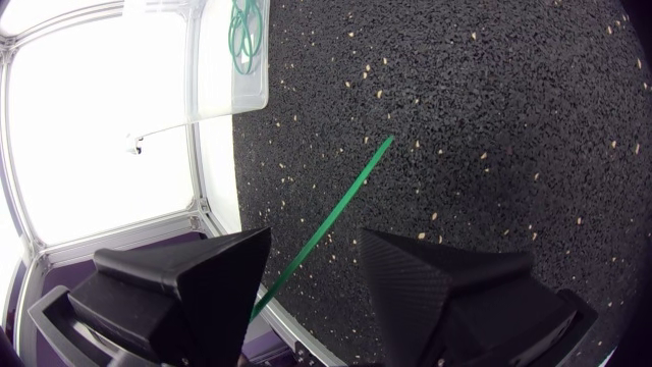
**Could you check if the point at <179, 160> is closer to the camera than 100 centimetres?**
yes

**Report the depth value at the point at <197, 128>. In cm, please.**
65.4 centimetres

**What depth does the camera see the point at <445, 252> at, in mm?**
63 millimetres

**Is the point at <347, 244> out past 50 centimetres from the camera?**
no

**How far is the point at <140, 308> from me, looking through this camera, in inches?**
1.4 inches

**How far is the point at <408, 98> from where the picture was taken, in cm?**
14.4 centimetres

